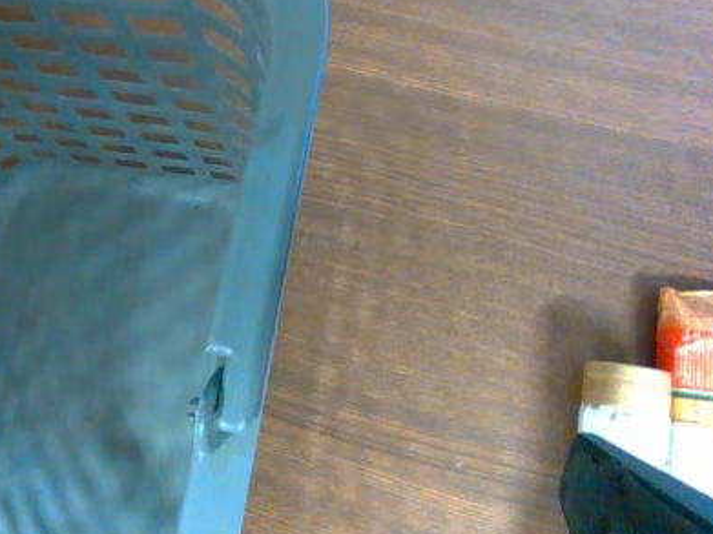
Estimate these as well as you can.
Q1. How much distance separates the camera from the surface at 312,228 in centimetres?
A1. 44.5

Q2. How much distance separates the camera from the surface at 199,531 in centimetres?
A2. 14.0

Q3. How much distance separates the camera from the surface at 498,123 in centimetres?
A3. 46.1

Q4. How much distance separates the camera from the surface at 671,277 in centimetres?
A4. 43.9

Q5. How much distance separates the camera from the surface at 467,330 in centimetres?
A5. 43.2

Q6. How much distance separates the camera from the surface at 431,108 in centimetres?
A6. 46.4

